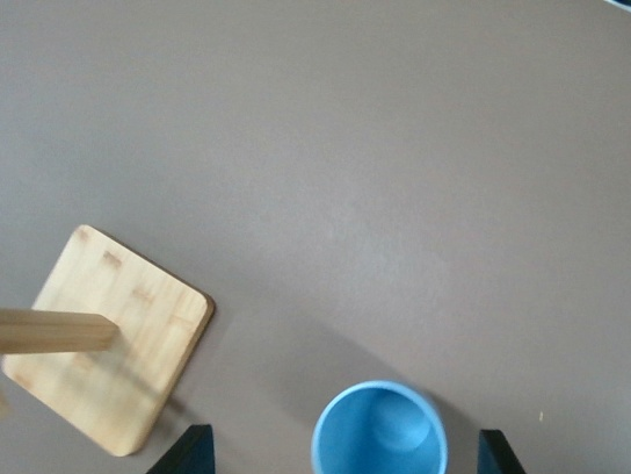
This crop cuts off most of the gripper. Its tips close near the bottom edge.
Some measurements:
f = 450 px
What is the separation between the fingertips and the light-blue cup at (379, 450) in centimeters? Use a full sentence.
From the end effector fingertips to the light-blue cup at (379, 450) it is 20.3cm.

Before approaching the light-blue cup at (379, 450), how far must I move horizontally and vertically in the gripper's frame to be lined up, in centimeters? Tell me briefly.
Shift 1.4cm to the right and 8.5cm down.

